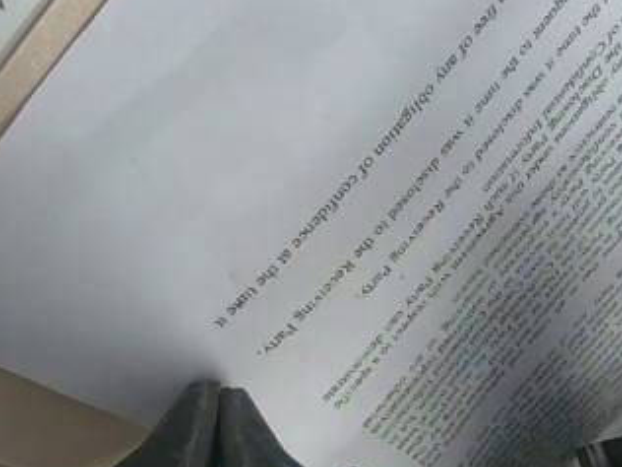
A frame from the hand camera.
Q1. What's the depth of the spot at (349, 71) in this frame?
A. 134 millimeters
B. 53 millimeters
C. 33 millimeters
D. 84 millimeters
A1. A.

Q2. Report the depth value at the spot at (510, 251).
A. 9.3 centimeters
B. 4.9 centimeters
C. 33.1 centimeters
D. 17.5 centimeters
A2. D.

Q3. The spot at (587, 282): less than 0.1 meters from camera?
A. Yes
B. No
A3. B.

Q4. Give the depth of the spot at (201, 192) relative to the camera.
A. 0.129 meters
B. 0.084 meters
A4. A.

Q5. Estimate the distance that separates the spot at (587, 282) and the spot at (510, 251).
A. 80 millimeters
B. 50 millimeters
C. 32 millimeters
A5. C.

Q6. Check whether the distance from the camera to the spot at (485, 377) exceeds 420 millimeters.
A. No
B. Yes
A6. A.

